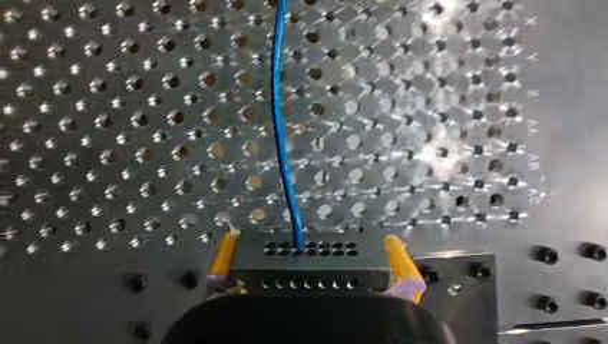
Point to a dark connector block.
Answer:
[309,265]

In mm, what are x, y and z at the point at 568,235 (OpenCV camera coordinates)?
(156, 31, 257)

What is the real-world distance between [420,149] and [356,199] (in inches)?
1.85

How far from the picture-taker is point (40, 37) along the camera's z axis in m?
0.236

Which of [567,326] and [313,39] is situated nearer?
[313,39]

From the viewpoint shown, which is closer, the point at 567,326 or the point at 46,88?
the point at 46,88

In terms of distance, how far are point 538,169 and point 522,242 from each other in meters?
0.044

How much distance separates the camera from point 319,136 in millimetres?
247

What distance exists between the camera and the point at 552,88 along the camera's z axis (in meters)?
0.247

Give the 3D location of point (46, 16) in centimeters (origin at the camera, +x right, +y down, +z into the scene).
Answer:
(-14.1, -9.1, 23.5)

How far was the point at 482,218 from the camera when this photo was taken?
0.835 feet

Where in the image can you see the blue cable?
(281,129)

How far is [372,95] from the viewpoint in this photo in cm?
24.5

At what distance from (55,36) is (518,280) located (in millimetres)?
299

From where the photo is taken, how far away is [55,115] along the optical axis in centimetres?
24.2

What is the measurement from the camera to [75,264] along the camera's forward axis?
25.2cm

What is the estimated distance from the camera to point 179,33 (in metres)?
0.238

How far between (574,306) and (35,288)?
32.1 cm
